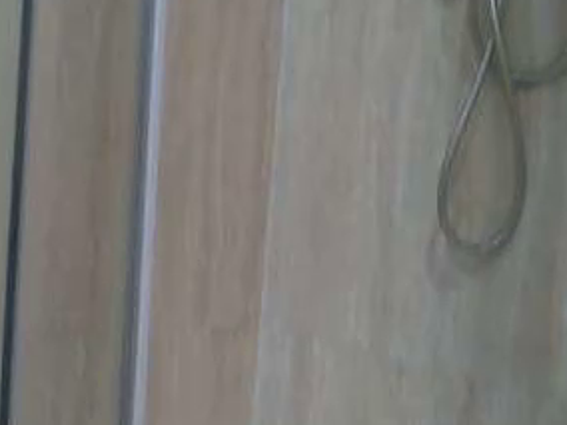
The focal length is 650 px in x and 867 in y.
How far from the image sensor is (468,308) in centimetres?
110.8

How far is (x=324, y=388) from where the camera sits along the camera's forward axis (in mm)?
1246

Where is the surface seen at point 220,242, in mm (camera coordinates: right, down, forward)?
(-123, 43, 1249)

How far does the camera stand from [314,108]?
1.295 metres

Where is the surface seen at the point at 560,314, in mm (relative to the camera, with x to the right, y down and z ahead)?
(399, 115, 1033)

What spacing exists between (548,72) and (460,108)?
5.17 inches

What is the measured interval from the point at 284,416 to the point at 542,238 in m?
0.522

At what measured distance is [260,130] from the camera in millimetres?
1328

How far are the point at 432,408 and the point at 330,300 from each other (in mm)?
235

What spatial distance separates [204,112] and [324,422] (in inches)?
19.19

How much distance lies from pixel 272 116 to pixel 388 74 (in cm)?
24.9

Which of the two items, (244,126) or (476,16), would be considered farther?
(244,126)

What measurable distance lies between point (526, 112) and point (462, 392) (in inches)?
13.43

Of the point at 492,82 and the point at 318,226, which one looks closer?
the point at 492,82

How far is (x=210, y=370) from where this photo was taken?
1242 millimetres

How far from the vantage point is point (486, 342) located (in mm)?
1089

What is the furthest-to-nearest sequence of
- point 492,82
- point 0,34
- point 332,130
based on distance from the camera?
point 332,130 > point 492,82 > point 0,34

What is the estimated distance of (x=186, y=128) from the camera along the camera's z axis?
1.157m

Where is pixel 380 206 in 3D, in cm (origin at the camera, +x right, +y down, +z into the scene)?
(16.5, -0.7, 120.6)

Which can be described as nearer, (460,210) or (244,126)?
(460,210)

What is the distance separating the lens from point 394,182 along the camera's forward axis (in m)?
1.194

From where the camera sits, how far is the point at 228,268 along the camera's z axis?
1.277 metres

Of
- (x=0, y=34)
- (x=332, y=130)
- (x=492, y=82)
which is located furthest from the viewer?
(x=332, y=130)
